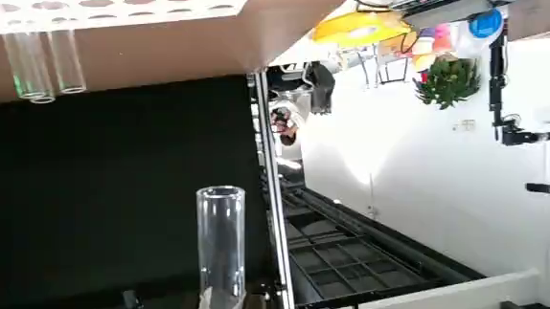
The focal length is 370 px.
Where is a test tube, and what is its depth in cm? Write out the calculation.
Pixel: (220, 205)
Endpoints: (199, 301), (241, 301)
Size in the image = 241 - 199 = 42 px
True size ≈ 1.6 cm
Distance = focal length · true size / size in the image = 370 · 1.6 / 42 = 14.1 cm
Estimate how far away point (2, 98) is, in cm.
114.2
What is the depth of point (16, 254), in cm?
136.6
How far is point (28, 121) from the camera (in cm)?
130.4
